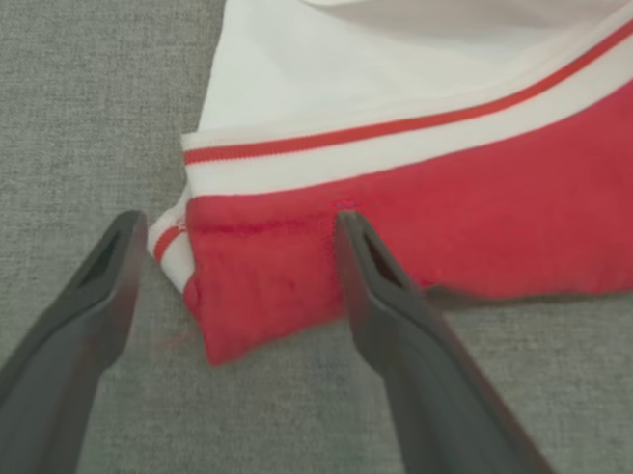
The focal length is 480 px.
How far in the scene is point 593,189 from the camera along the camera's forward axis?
138 mm

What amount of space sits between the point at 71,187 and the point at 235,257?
5.3 cm

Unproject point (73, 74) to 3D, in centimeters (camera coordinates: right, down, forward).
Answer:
(-7.7, -5.2, 13.5)

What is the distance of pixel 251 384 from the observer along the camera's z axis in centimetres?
12.1

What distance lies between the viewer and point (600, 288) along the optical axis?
5.39 inches

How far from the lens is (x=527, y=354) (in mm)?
135

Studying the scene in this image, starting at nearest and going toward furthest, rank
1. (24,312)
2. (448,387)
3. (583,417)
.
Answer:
(448,387), (24,312), (583,417)

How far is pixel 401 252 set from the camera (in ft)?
0.410

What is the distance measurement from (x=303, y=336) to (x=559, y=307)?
0.226ft

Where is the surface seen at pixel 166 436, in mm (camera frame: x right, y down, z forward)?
(-37, 49, 114)

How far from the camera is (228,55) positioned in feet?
0.441

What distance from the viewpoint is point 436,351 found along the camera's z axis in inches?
3.07

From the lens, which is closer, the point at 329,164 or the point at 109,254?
the point at 109,254

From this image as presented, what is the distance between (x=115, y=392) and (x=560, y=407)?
0.112 meters

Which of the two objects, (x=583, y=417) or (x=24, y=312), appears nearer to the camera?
(x=24, y=312)

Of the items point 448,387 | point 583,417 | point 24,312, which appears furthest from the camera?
point 583,417

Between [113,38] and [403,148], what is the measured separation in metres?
0.099

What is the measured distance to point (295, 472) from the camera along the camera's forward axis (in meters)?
0.119

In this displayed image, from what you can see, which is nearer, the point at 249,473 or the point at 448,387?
the point at 448,387

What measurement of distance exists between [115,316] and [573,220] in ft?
0.384

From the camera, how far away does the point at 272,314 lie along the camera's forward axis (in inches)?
4.69

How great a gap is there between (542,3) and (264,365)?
0.134m

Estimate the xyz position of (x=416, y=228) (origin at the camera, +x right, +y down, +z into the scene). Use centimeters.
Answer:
(2.5, -0.2, 12.7)
